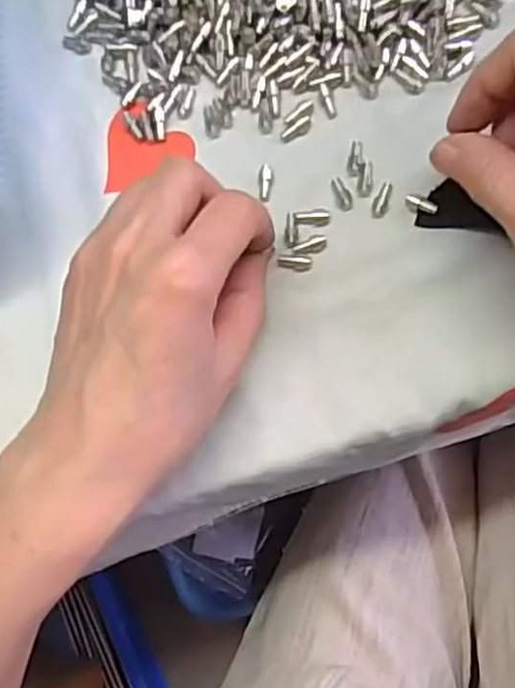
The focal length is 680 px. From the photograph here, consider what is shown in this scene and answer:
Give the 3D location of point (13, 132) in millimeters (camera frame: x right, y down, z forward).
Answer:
(-107, -91, 306)

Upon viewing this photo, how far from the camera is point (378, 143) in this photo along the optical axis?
0.927 ft

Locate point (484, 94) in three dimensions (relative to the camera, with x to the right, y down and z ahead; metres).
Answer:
(0.073, -0.079, 0.230)

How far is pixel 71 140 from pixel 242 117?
0.243ft

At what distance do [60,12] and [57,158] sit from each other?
69 mm

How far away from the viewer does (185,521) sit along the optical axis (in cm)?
38.5

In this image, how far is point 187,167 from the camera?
23.8cm

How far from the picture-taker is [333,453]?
260 mm

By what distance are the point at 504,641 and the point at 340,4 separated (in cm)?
37.0

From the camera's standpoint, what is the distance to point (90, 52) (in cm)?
31.1

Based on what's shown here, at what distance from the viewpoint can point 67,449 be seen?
0.213 metres

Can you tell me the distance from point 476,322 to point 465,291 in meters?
0.012

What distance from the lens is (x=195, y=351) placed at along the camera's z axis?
0.720 ft

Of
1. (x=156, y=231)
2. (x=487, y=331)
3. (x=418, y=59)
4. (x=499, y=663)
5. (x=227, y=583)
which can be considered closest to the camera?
(x=156, y=231)

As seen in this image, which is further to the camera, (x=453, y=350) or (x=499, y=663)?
(x=499, y=663)

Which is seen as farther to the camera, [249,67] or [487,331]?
[249,67]

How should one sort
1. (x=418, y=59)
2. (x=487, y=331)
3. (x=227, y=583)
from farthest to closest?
(x=227, y=583), (x=418, y=59), (x=487, y=331)

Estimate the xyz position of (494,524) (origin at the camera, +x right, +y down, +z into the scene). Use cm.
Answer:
(16.2, 12.5, 45.5)

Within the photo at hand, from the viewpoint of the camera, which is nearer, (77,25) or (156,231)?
(156,231)

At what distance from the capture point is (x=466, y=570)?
463 millimetres

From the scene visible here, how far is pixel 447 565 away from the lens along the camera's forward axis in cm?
45.2

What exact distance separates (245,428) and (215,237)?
0.080 metres

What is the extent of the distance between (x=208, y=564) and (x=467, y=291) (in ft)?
2.452
